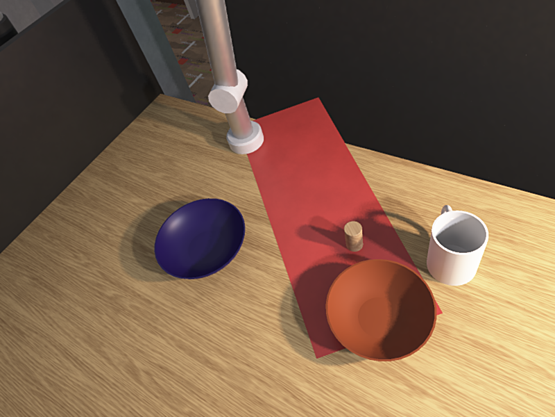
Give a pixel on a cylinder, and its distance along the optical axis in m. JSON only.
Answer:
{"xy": [353, 236], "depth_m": 0.741}

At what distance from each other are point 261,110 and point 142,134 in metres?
0.52

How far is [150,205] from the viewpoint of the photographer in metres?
0.96

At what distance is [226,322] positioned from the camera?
2.462 feet

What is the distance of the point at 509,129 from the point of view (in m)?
1.03

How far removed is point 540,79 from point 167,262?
2.874ft

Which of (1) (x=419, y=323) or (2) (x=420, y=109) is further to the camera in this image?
(2) (x=420, y=109)

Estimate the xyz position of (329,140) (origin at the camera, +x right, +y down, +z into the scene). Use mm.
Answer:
(121, -157, 967)

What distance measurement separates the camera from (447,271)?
677 millimetres

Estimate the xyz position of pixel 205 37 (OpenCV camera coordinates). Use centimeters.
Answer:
(-13.5, -31.8, 77.9)

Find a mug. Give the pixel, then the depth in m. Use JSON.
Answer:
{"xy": [456, 239], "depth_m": 0.729}

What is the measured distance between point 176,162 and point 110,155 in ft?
0.67

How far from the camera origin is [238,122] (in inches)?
36.94

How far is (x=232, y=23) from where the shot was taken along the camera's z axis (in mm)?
1253

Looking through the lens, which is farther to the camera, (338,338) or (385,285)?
(385,285)

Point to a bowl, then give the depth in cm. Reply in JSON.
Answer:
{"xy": [381, 310], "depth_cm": 70.2}

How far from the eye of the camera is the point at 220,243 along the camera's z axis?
0.85 metres

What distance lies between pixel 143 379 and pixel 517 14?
3.227 ft

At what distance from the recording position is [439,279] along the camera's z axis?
0.71 meters
